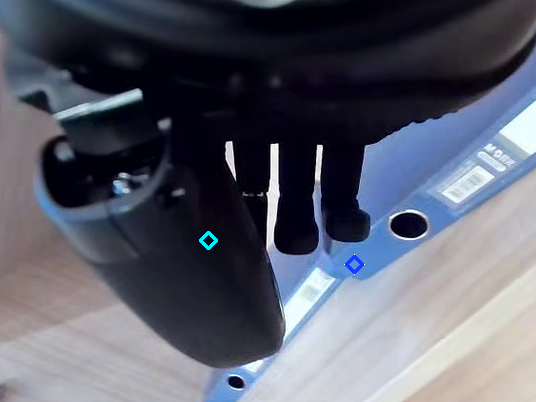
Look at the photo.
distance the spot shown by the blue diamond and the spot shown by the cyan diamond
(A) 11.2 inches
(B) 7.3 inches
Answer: (B) 7.3 inches
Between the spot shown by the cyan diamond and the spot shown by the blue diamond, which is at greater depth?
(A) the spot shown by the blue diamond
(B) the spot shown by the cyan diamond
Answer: (A) the spot shown by the blue diamond
